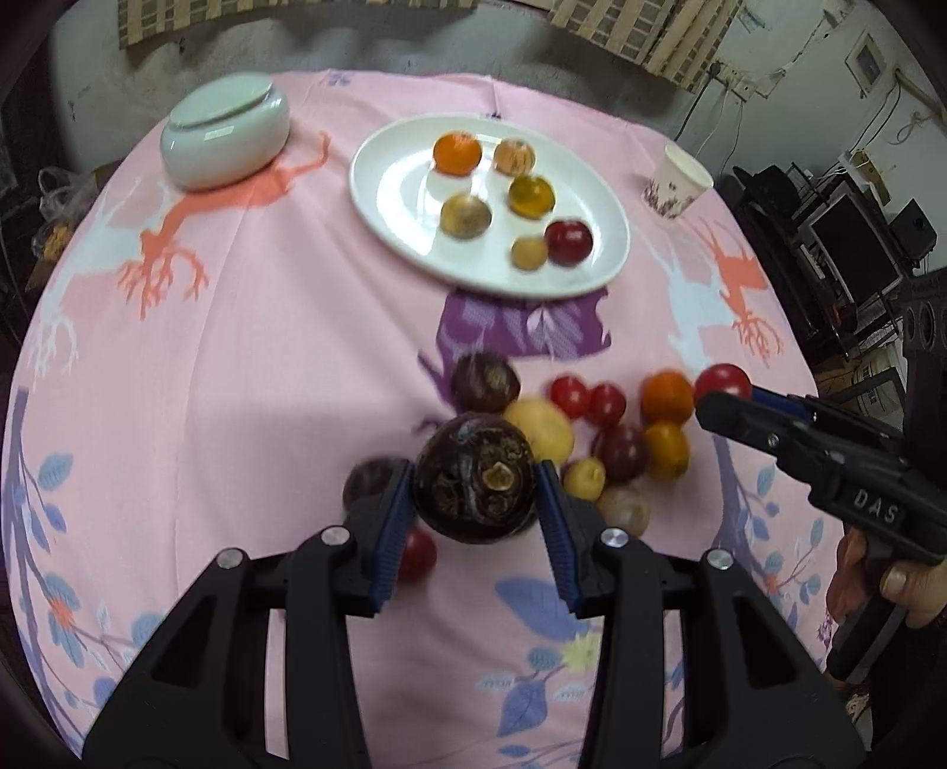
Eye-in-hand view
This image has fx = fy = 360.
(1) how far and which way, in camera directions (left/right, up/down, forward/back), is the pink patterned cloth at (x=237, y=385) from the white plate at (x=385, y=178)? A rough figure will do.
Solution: left: 3 inches / down: 7 inches / back: 4 inches
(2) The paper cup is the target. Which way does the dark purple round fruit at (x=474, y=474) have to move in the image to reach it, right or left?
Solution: right
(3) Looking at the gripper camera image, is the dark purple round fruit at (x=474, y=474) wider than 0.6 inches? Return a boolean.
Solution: true
